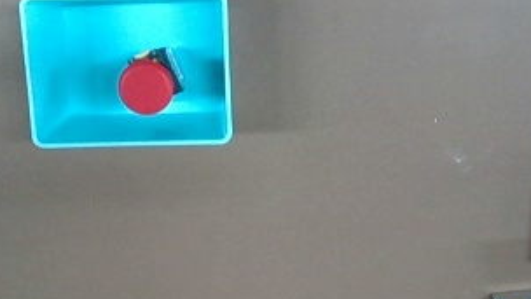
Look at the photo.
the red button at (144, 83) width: 1.5 in.
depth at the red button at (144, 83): 18.4 in.
